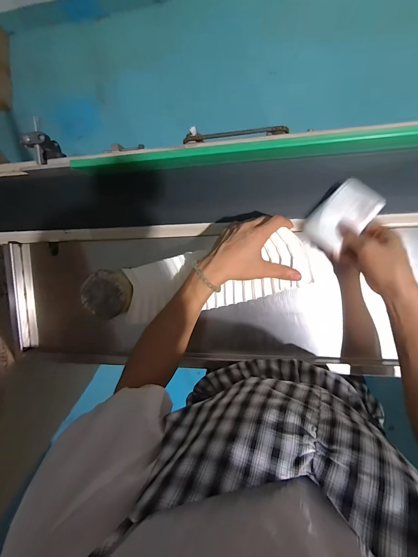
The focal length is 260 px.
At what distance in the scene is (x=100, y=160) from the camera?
1.453ft

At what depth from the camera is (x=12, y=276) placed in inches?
20.93

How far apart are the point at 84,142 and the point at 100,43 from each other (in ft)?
1.574

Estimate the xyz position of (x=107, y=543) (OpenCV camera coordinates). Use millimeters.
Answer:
(-71, 185, 184)

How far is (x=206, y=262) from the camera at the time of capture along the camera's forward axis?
36.6 cm

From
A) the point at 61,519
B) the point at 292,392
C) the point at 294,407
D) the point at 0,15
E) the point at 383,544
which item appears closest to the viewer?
the point at 383,544

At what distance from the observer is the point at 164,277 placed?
1.449ft

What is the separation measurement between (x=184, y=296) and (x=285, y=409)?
0.607 ft

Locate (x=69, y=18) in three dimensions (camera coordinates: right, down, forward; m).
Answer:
(-0.734, -1.370, 1.391)

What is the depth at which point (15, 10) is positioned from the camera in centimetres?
135.4

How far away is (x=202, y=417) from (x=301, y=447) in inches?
4.16

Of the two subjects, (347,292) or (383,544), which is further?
(347,292)

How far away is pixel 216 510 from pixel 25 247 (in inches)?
23.19

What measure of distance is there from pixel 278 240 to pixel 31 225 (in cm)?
48.0

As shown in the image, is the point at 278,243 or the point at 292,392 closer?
the point at 292,392

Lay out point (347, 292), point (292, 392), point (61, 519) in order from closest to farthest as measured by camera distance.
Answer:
point (61, 519), point (292, 392), point (347, 292)

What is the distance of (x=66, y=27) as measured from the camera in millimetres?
1411

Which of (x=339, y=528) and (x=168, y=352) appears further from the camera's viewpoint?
(x=168, y=352)

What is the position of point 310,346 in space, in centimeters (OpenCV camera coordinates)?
(18.2, 12.2, 47.5)

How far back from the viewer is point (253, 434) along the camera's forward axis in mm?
244

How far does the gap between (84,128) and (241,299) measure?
1584 mm

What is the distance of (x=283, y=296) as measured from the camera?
478 mm

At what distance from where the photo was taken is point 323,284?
0.456m
